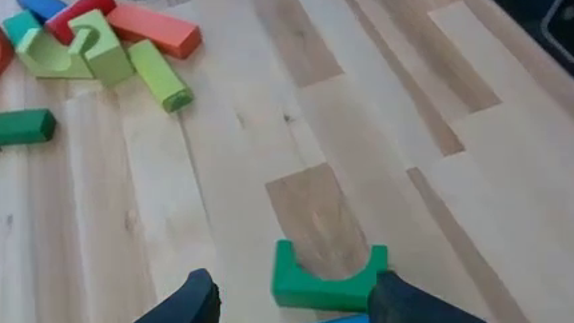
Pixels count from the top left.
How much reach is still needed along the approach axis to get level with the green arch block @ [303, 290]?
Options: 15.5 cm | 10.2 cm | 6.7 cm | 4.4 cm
10.2 cm
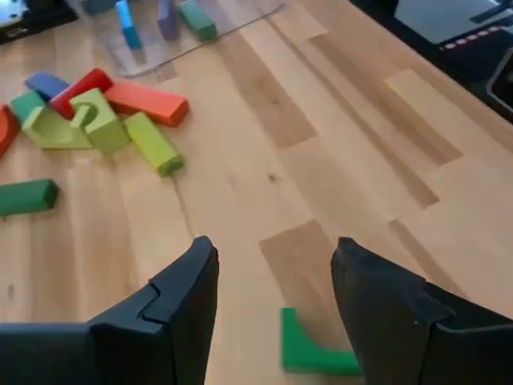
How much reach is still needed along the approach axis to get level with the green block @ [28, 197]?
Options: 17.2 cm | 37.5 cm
17.2 cm
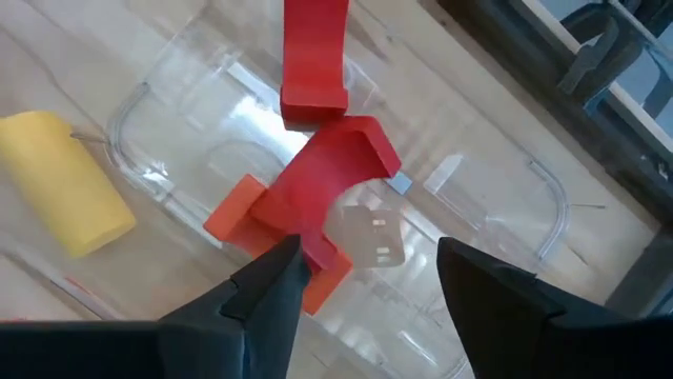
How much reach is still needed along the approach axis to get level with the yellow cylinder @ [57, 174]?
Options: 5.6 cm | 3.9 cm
3.9 cm
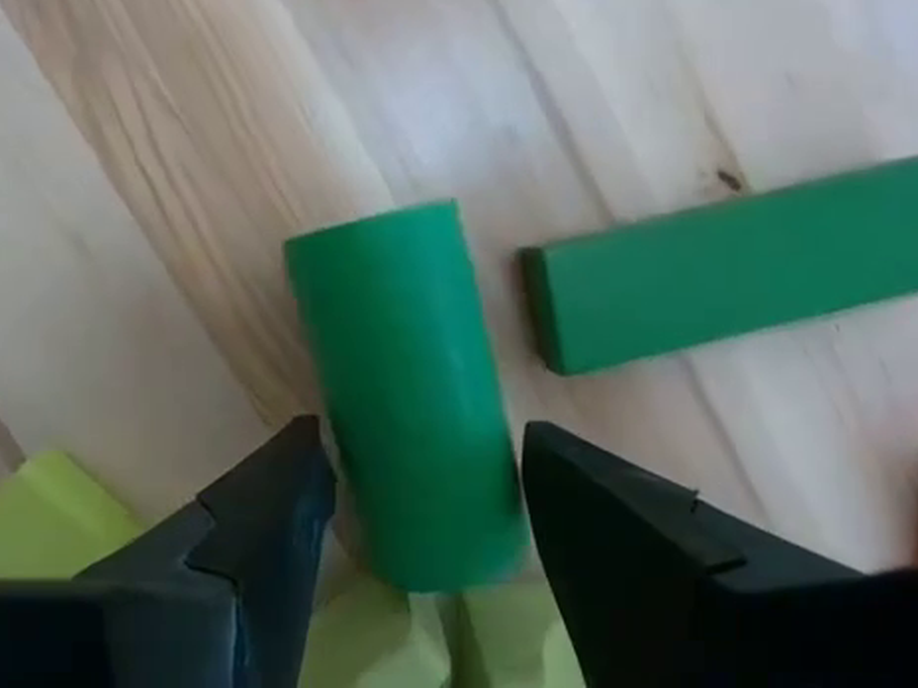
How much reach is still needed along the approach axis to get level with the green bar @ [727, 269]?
1.0 cm.
